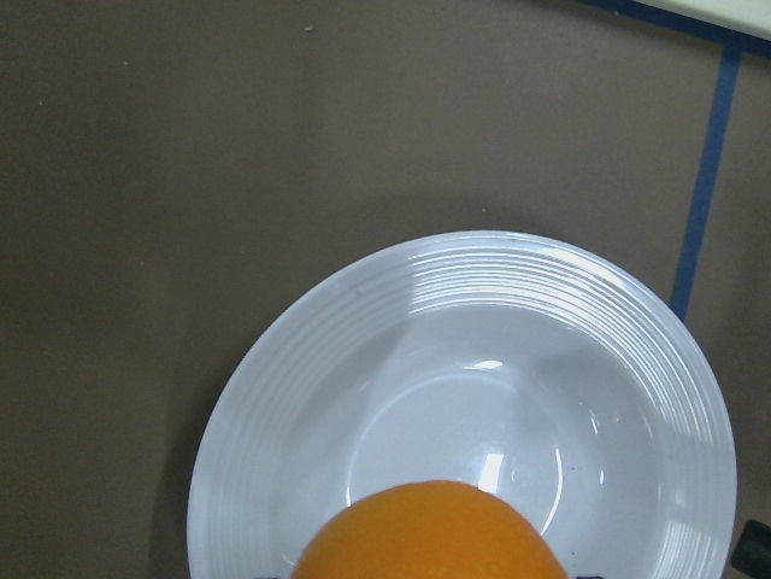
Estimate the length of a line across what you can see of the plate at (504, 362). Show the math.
Actual span ≈ 20.5 cm
Edge pixels: (216, 405), (724, 405)
Apparent span = 724 - 216 = 508 px
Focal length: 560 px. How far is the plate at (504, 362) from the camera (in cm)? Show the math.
Depth = focal length * actual span / apparent span = 560 * 20.5 / 508 = 22.6 cm
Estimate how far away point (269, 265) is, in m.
0.237
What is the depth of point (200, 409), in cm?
23.6
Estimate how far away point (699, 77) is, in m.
0.258
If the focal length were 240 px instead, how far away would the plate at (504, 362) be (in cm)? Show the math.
Depth = focal length * actual span / apparent span = 240 * 20.5 / 508 = 9.7 cm
